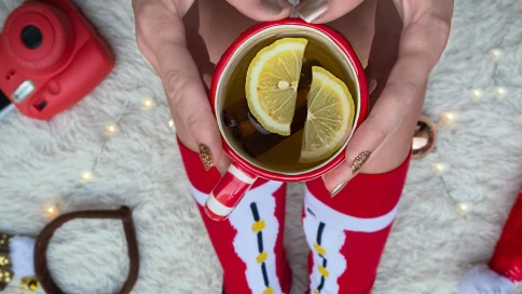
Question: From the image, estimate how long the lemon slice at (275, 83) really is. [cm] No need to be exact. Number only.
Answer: 6

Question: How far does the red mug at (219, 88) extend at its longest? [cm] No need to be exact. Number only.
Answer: 13

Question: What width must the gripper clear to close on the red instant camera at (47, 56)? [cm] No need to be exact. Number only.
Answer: 11

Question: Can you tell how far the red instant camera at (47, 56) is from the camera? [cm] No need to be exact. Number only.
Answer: 66

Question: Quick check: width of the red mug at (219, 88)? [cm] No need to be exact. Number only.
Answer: 9

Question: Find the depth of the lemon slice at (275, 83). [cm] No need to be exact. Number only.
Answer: 42

